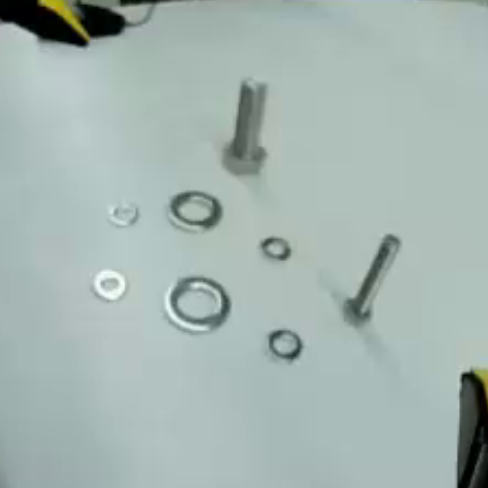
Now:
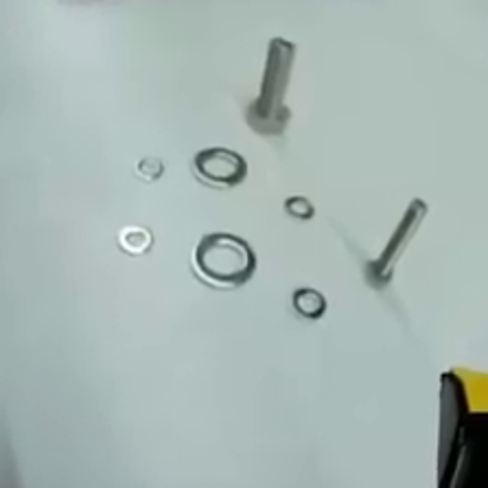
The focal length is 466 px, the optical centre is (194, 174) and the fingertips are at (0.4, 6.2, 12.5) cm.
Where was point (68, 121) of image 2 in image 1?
[45, 169]
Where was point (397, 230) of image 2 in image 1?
[372, 268]
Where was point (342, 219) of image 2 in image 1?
[319, 259]
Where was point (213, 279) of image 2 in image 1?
[188, 323]
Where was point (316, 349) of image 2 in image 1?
[296, 388]
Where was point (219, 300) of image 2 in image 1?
[195, 344]
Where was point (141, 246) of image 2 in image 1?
[116, 292]
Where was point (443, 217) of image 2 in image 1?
[422, 249]
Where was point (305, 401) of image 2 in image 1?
[283, 441]
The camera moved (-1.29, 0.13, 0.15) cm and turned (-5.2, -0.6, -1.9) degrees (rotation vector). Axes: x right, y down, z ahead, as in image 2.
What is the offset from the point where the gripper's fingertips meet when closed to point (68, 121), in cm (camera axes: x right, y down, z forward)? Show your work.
In image 1: (45, 169)
Lens distortion: small
Corrected for the turn = (45, 169) rotated by (5.2, 0.6, 1.9) degrees = (50, 122)
Shift in x = 50 - 68 = -18 px
Pixels from centre = 50 - 194 = -144 px
Depth = (focal length * move right - pixels from centre * move ahead) / shift = (466 * (-1.29) - (-144) * 0.15) / (-18) = (-601.14 - (-21.6)) / (-18) = -579.54 / (-18) = 32.2 cm
Right of the camera ≈ -8.9 cm
Down from the camera ≈ -3.8 cm
Offset = (right, down, depth) - fingertips = (-8.9, -3.8, 32.2) - (0.4, 6.2, 12.5) = (-9.3, -10.0, 19.7) cm
Would the fingertips close on that exact spot? no
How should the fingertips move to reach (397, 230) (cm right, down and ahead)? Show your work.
In image 1: (372, 268)
Lens distortion: too large to triangulate
Depth by eye ≈ 22.3 cm
Right of the camera ≈ 10.5 cm
Down from the camera ≈ 2.9 cm
Offset = (right, down, depth) - fingertips = (10.5, 2.9, 22.3) - (0.4, 6.2, 12.5) = (10.1, -3.3, 9.8) cm
Would the fingertips close on that exact spot? no
